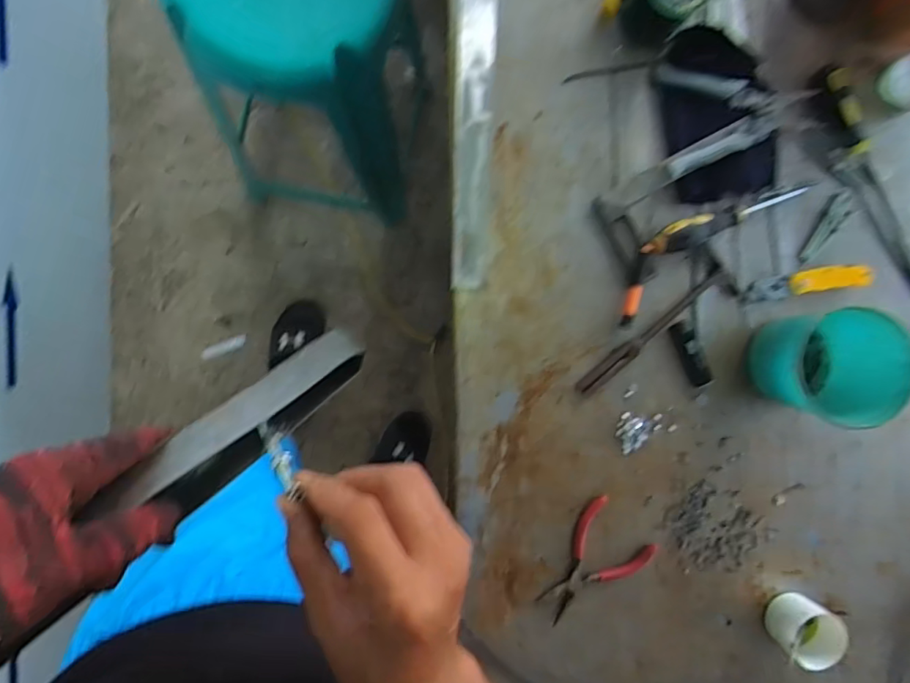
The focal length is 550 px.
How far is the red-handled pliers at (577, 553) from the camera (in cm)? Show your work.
Opposite edges: (604, 495), (552, 625)
Actual size across the view ≈ 16.2 cm
Size in the image = √((604 - 552)² + (625 - 495)²) = 140 px
Depth = focal length × actual size / size in the image = 550 × 16.2 / 140 = 63.6 cm
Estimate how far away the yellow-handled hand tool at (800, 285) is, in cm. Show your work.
Opposite edges: (744, 291), (873, 271)
Actual size across the view ≈ 15.2 cm
Size in the image = √((873 - 744)² + (291 - 271)²) = 131 px
Depth = focal length × actual size / size in the image = 550 × 15.2 / 131 = 63.8 cm
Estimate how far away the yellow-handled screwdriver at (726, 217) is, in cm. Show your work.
Opposite edges: (651, 253), (804, 184)
Actual size across the view ≈ 18.9 cm
Size in the image = √((804 - 651)² + (253 - 184)²) = 168 px
Depth = focal length × actual size / size in the image = 550 × 18.9 / 168 = 61.9 cm
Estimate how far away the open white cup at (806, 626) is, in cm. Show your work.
Opposite edges: (766, 606), (843, 657)
Actual size across the view ≈ 11.0 cm
Size in the image = √((843 - 766)² + (657 - 606)²) = 92 px
Depth = focal length × actual size / size in the image = 550 × 11.0 / 92 = 65.8 cm
